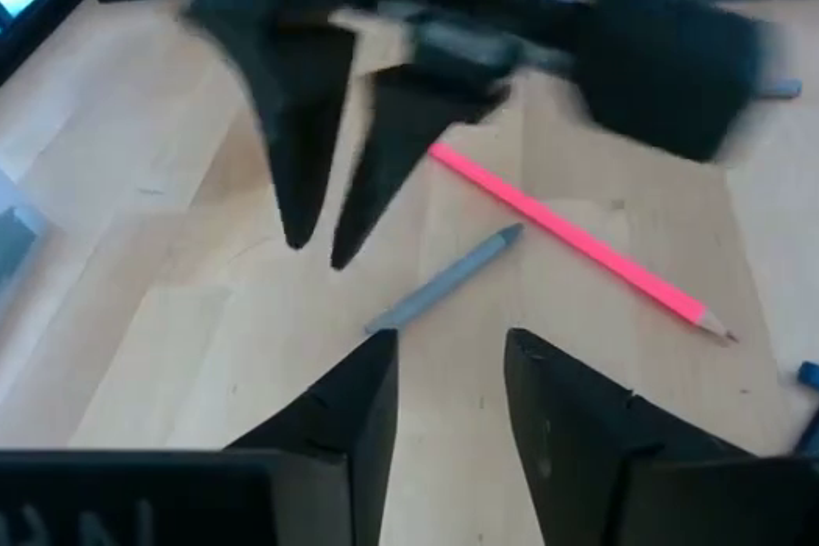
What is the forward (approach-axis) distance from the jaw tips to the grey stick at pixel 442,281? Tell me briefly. 4.6 inches along the approach axis.
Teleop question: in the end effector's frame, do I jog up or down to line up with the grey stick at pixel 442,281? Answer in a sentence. Move down.
